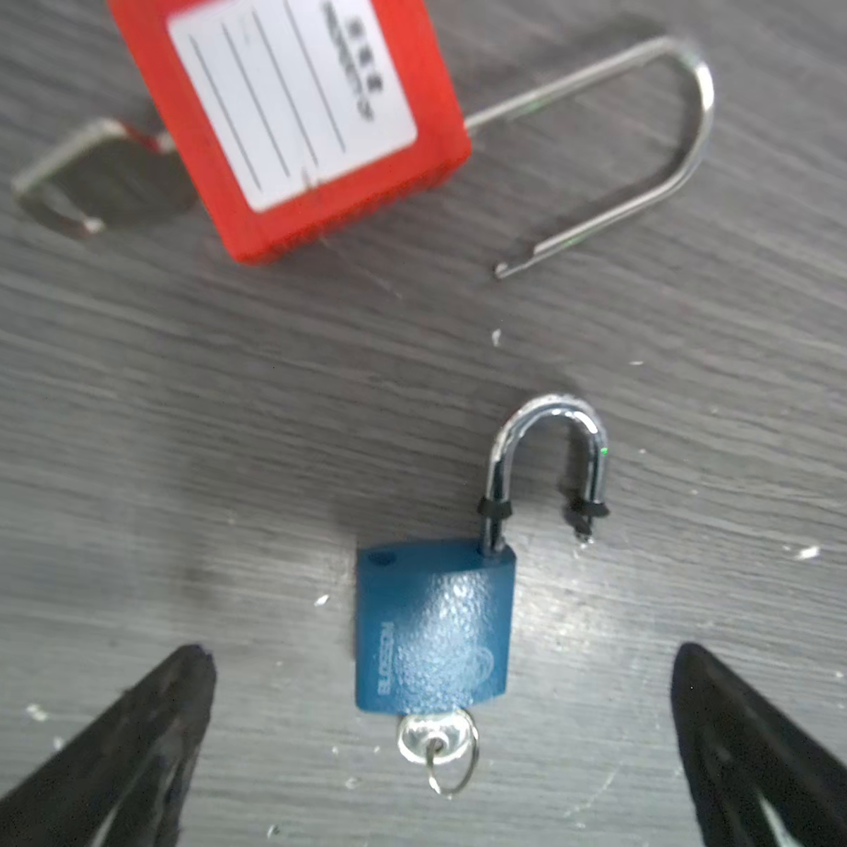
**Question:** Is the red padlock @ (298, 117) to the left or right of the blue padlock @ (432, 630) in the image? Answer in JSON.
**Answer:** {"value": "left"}

**Question:** Looking at the picture, would you say the red padlock @ (298, 117) is left or right of the silver key @ (432, 736)? Answer in JSON.
**Answer:** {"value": "left"}

**Question:** Is the red padlock @ (298, 117) closer to the camera or farther from it than the silver key @ (432, 736)? Answer in JSON.
**Answer:** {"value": "closer"}

**Question:** In the camera frame, which vertical direction should the end effector take to move away from the red padlock @ (298, 117): up or down? Answer in JSON.
**Answer:** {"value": "down"}

**Question:** Toward the red padlock @ (298, 117) in the image: is the silver key @ (432, 736) moved up or down? Answer in JSON.
**Answer:** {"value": "up"}

**Question:** in the picture, is the blue padlock @ (432, 630) down or up relative to the red padlock @ (298, 117)? Answer in JSON.
**Answer:** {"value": "down"}

